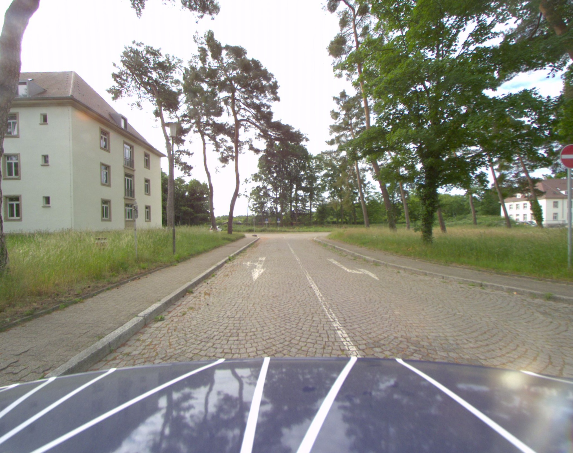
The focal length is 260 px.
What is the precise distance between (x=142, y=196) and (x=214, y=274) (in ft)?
92.4

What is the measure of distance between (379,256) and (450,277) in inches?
178

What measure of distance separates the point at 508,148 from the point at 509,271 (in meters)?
4.88

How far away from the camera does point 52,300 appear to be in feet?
15.1

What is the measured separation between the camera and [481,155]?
1068 cm

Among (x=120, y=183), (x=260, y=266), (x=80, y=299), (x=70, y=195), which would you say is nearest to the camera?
(x=80, y=299)

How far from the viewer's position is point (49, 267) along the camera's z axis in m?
5.20

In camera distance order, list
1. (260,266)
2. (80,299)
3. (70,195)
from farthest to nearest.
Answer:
(70,195)
(260,266)
(80,299)

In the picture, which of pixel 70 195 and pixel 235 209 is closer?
pixel 70 195

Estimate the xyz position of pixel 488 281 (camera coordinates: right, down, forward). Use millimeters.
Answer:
(5449, 1497, 7445)

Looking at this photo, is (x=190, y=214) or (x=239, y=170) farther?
(x=190, y=214)

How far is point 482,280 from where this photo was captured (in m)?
7.58

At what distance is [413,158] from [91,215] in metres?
26.1

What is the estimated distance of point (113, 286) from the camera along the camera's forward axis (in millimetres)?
5795

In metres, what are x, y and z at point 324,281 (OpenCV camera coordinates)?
(1.02, 1.56, 7.33)

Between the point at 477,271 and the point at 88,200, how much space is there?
2764 centimetres

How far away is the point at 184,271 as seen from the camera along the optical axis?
8617mm

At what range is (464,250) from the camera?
979 cm

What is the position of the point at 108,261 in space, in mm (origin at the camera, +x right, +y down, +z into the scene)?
(-5137, 1017, 6972)

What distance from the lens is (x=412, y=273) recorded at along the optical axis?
869 centimetres

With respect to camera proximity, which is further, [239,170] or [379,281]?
[239,170]

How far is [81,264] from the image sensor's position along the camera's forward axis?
6163mm

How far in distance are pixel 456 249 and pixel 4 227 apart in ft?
104
